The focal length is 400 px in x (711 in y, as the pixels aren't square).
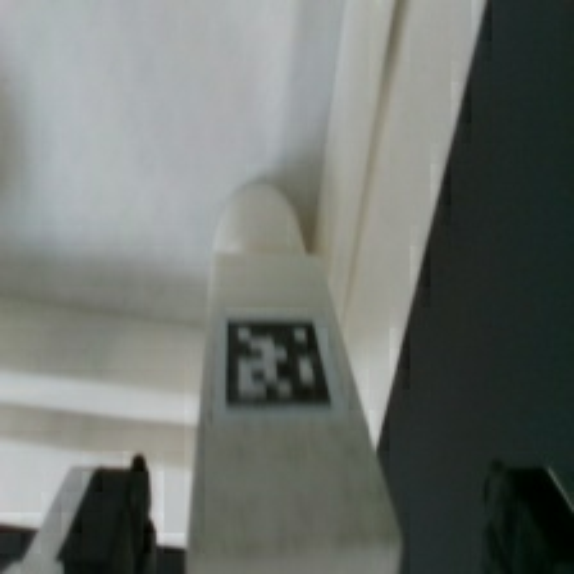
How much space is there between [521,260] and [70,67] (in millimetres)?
170

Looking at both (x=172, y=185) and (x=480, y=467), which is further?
(x=480, y=467)

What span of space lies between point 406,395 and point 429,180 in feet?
0.241

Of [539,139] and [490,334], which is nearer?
[539,139]

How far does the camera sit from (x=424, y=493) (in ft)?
0.638

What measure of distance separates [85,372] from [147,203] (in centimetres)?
3.7

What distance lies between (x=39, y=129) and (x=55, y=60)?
14mm

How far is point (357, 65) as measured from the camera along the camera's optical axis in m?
0.123

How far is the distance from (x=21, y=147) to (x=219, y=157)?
2.43 inches

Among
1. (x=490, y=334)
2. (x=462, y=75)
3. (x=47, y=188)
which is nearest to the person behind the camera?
(x=462, y=75)

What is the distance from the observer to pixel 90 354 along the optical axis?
0.449ft

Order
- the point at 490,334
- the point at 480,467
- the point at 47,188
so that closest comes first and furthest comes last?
the point at 47,188
the point at 490,334
the point at 480,467

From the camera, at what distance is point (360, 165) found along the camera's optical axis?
0.116m

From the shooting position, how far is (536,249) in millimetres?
166

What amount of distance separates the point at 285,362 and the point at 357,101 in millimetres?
57

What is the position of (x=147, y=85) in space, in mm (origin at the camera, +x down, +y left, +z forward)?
(-35, 46, 129)

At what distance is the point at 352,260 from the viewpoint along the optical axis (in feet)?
0.408

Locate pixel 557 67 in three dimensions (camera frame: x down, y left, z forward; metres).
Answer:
(-0.043, -0.096, 0.146)

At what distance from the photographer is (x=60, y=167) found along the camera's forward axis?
0.132 m

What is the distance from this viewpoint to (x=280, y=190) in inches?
5.66

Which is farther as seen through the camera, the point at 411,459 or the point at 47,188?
the point at 411,459

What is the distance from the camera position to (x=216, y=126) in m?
0.135

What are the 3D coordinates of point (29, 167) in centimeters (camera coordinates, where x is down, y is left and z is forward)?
(-2.1, 8.4, 13.1)
